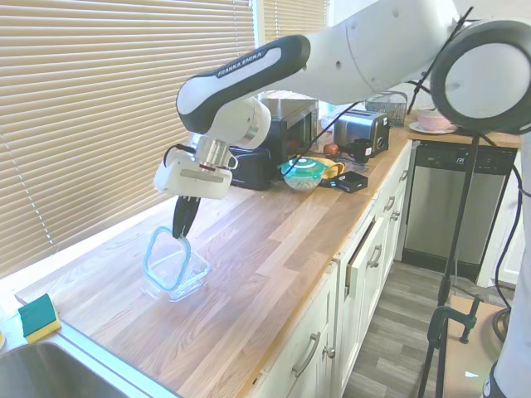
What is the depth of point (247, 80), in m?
0.469
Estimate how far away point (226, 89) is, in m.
0.489
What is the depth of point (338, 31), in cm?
43.0
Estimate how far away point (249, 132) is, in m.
0.587
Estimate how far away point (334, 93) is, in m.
0.459
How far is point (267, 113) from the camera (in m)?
0.610
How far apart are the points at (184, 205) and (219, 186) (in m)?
0.099
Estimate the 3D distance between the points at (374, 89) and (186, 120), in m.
0.294
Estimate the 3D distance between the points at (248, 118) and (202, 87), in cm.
9.7
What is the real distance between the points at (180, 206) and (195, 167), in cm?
9.5
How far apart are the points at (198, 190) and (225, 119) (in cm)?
20.1
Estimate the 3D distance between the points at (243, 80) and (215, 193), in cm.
32.5
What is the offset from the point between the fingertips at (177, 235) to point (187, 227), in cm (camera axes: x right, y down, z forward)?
2.0, -1.6, -0.1
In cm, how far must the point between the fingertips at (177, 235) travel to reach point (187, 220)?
4.0
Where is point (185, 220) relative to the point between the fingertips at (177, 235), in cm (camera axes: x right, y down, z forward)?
2.0, -3.2, -1.4
